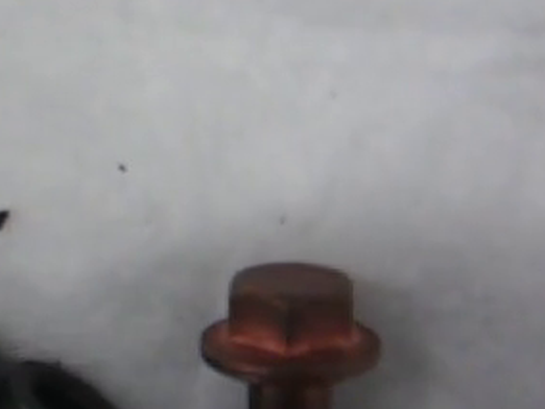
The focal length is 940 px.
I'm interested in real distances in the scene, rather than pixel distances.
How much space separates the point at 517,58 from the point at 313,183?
1.14 inches

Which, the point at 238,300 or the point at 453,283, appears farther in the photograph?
the point at 453,283

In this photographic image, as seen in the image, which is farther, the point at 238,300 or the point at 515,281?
the point at 515,281

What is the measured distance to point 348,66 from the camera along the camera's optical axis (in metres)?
0.115

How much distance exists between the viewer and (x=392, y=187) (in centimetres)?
11.7

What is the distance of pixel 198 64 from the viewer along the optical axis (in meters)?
0.114

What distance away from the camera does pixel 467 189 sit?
11.8 cm

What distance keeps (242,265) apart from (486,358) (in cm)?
3.4

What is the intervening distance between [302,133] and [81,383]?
0.041 m

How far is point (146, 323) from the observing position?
0.119 meters

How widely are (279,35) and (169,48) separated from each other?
0.013 m

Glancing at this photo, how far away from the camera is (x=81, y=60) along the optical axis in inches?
4.49

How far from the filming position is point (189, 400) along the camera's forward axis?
4.75 inches

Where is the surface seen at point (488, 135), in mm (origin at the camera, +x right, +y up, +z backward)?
(27, 9, -117)

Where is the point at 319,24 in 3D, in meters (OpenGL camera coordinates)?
(0.006, 0.022, -0.114)

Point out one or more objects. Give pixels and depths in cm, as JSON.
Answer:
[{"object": "copper bolt", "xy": [288, 329], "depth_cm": 9.6}]

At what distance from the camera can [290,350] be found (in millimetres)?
96
